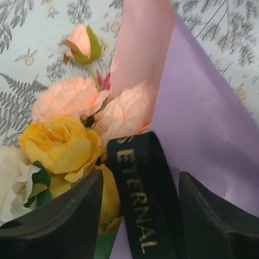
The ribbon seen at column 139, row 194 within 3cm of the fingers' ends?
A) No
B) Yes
B
